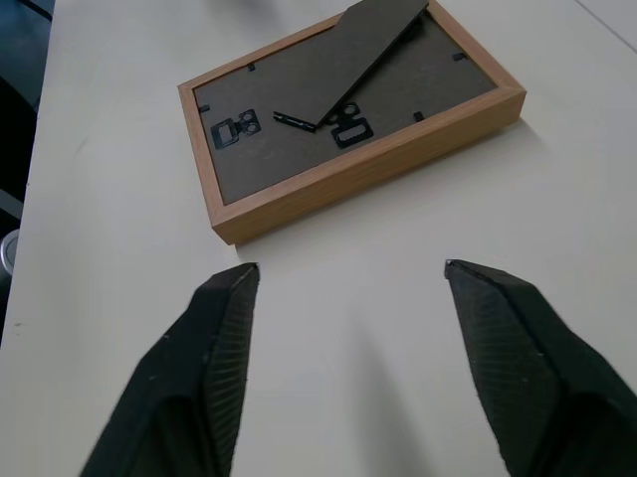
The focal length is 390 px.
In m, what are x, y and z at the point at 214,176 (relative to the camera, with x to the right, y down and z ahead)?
(-0.055, -0.034, 0.217)

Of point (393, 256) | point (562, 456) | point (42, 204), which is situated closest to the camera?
point (562, 456)

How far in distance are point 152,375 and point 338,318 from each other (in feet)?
0.417

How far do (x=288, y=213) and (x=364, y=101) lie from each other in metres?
0.077

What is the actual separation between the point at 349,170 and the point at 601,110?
0.449 feet

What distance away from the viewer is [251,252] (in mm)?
212

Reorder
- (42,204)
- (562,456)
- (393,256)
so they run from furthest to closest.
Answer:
(42,204)
(393,256)
(562,456)

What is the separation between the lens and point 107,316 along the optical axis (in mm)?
212

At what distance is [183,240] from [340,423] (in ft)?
0.432

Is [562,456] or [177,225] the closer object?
[562,456]

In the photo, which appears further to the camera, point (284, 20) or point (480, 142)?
point (284, 20)

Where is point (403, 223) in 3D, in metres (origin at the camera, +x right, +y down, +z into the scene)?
(0.046, -0.008, 0.200)

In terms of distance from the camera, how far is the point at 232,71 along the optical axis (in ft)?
0.853

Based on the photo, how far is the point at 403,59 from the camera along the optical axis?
229 millimetres

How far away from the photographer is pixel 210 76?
0.856ft

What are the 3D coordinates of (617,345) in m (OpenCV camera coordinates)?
(0.119, 0.042, 0.152)

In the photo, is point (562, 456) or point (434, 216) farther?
point (434, 216)

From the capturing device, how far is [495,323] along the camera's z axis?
0.076 meters

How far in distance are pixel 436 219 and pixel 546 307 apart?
130 mm

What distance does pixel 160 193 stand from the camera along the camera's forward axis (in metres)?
0.248

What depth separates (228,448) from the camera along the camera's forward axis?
69 millimetres

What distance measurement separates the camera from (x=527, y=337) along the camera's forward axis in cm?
6.6

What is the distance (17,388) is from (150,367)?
20.2 centimetres
